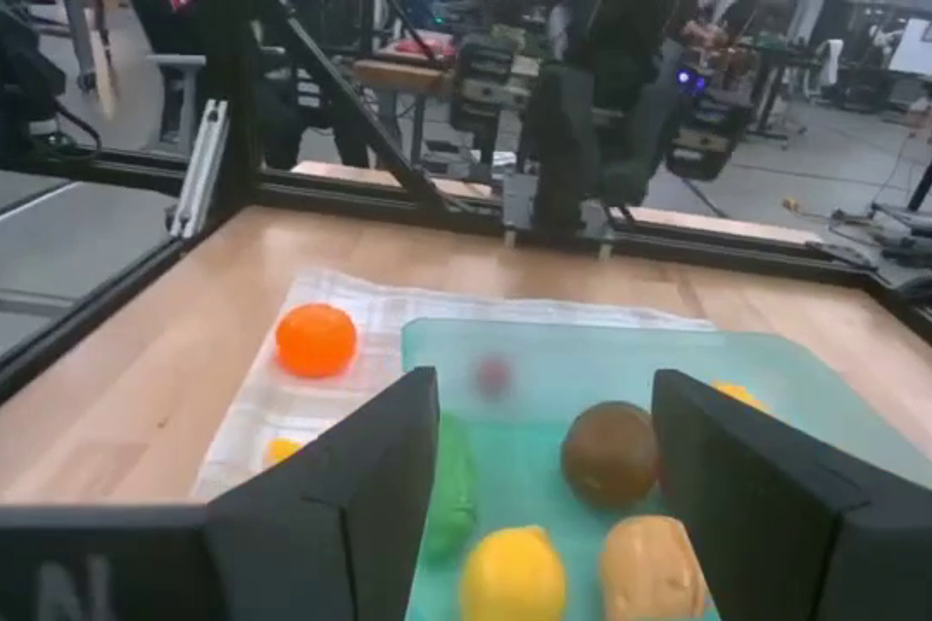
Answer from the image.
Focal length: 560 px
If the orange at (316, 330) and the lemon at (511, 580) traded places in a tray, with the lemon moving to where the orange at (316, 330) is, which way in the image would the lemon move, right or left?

left

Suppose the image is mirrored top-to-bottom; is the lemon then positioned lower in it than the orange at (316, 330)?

no

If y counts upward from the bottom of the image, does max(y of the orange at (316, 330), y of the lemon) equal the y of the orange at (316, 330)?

yes

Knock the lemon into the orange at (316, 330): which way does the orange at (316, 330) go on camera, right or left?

left

